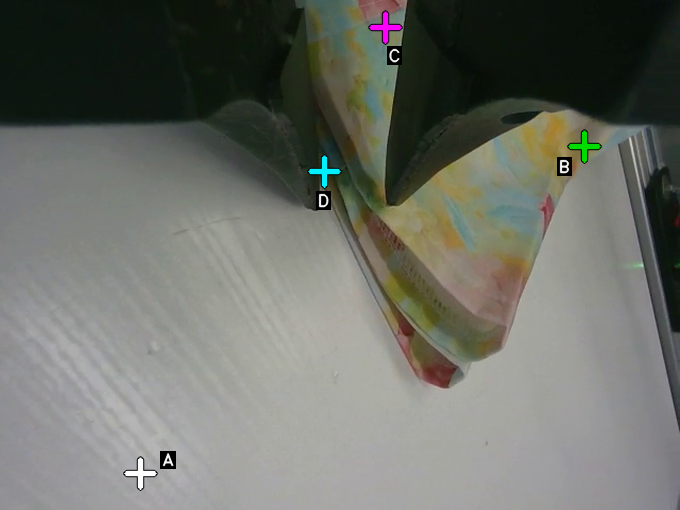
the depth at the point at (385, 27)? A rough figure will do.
The camera is 15 centimeters from the point at (385, 27).
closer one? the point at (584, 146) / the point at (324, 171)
The point at (324, 171) sits closer.
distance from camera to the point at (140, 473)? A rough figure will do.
I'd say 10 centimeters.
